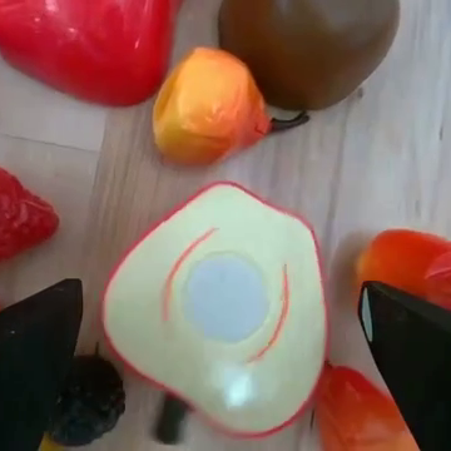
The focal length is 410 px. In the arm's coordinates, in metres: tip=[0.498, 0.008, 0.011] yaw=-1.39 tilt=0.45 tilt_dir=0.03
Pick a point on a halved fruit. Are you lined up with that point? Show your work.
Halved fruit: at (214, 307)
Spot straight below the gripper: (223, 295)
Offset right in the image ≈ -0.003 m
Offset up in the image ≈ -0.002 m
Image right, in the arm's axes = (cos(yaw), sin(yaw)) = (cos(-1.39), sin(-1.39)) = (0.180, -0.984)
Image up, in the arm's axes = (-sin(yaw), cos(yaw)) = (0.984, 0.180)
Move = offset right × image right + offset up × image up = -0.003 × (0.180, -0.984) + (-0.002) × (0.984, 0.180) = (-0.003, 0.003) m
Target = tip + move = (0.498, 0.008) + (-0.003, 0.003) = (0.495, 0.011) m
Length of the move = √((-0.003)² + 0.003²) = 0.004 m
Lined up (within 0.02 m)? 0.004 < 0.02, so yes
